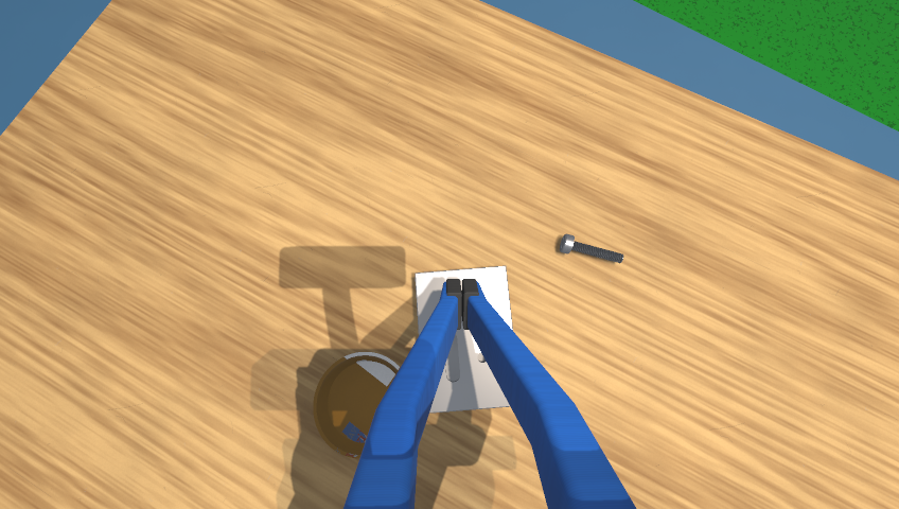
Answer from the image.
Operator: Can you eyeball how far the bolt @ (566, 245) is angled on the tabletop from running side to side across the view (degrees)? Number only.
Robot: 16
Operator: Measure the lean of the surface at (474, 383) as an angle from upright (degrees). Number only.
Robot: 90
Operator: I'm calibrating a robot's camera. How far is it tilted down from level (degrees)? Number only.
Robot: 79
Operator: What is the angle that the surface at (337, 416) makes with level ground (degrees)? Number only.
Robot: 0
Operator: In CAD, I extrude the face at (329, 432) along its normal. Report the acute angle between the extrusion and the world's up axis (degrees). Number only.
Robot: 59
